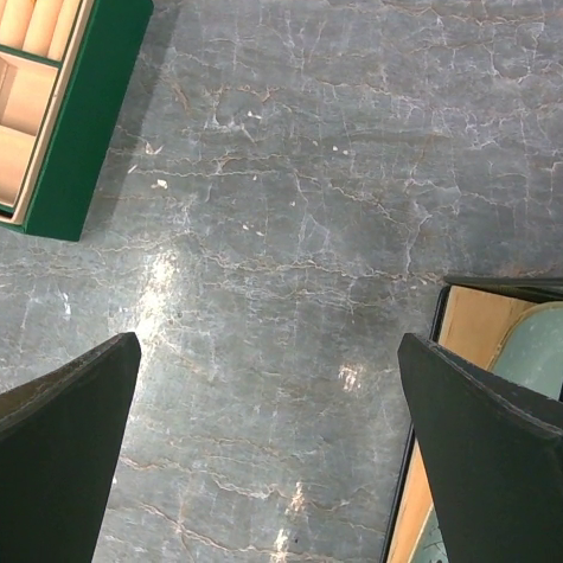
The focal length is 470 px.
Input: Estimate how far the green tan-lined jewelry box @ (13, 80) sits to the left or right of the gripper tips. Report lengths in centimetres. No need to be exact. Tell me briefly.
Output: 16 cm to the left, approximately.
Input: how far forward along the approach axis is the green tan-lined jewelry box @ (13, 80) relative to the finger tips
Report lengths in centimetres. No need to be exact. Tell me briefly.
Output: About 19 cm, forward only.
